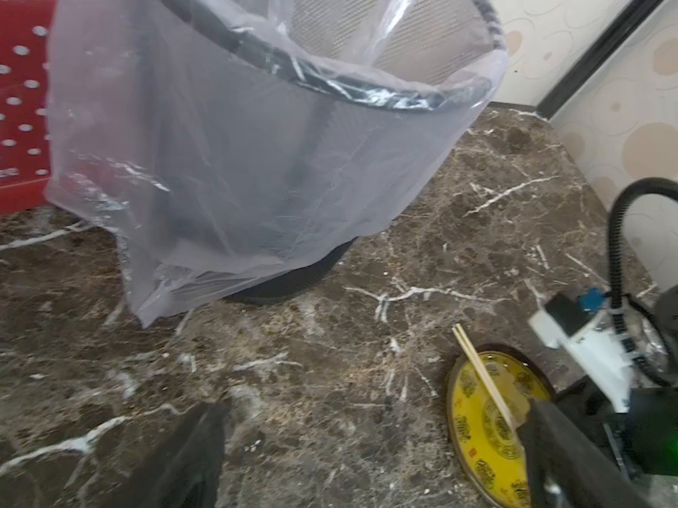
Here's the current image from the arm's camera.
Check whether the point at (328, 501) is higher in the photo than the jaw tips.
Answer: No.
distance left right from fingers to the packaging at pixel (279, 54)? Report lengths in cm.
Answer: About 3.6 centimetres to the left, I think.
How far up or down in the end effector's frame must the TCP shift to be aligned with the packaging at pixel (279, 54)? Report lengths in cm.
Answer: Move the gripper 7.0 centimetres up.
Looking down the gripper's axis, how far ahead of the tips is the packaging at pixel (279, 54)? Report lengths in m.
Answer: Roughly 0.095 metres ahead of the tips.
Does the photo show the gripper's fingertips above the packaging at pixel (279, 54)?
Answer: No.
